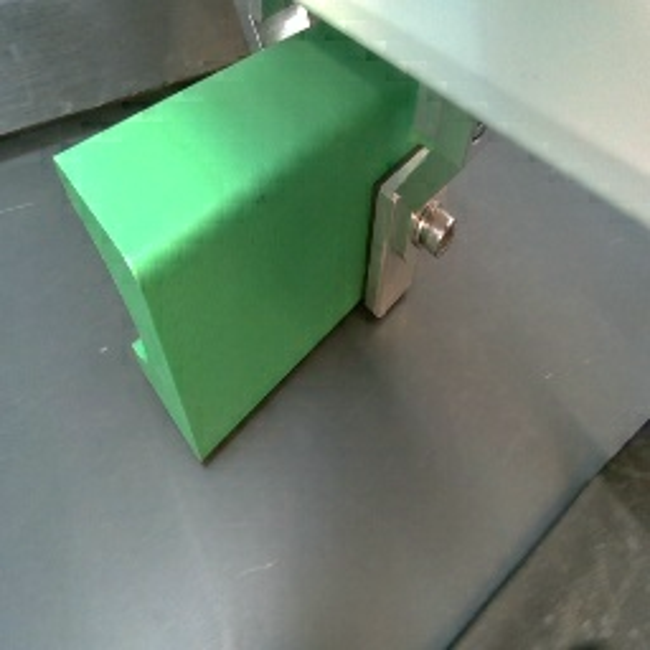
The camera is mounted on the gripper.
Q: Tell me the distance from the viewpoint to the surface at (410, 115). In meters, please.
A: Its depth is about 0.116 m.
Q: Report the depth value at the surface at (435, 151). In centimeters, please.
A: Depth: 11.9 cm.
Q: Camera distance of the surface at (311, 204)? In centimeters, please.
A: Somewhere near 10.3 cm.
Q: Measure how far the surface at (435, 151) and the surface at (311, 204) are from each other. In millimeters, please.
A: I get 44 mm.
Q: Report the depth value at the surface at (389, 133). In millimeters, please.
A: Somewhere near 113 mm.
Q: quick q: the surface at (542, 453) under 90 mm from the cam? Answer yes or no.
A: No
